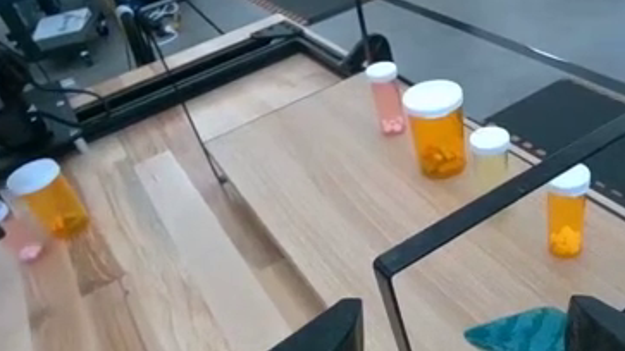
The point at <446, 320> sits 32.8 cm from the camera.
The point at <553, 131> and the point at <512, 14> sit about 114.5 cm from each other.
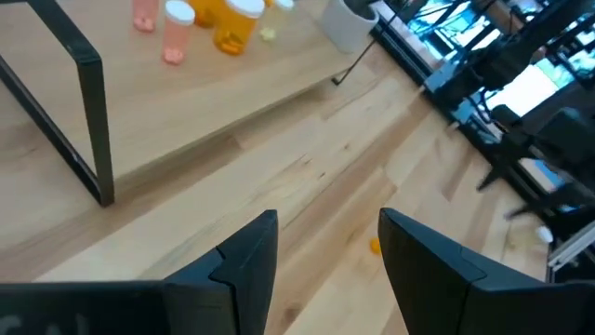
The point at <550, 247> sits 60.6 cm from the camera.
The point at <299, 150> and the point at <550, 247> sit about 57.5 cm from each other.
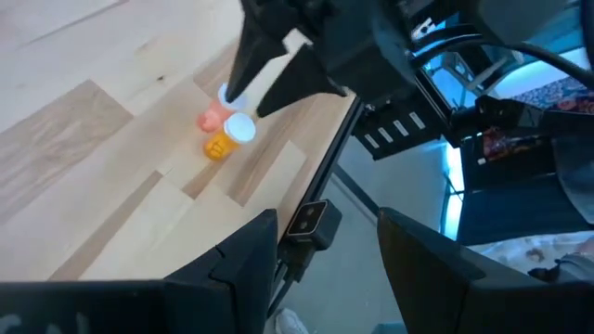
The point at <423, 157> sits 219.7 cm from the camera.
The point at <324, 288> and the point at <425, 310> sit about 137.5 cm from each other.
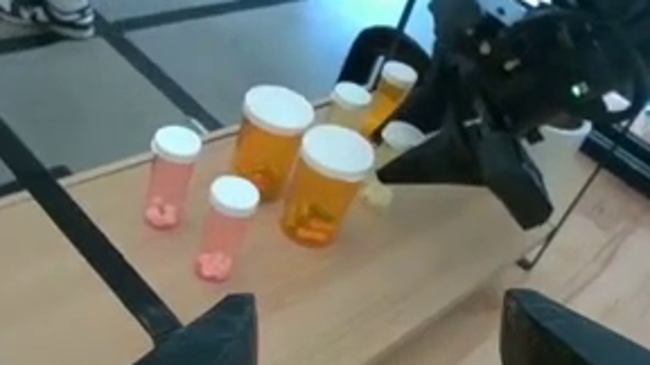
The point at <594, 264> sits 63.0 cm from the camera.
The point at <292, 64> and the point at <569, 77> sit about 205.0 cm from each other.
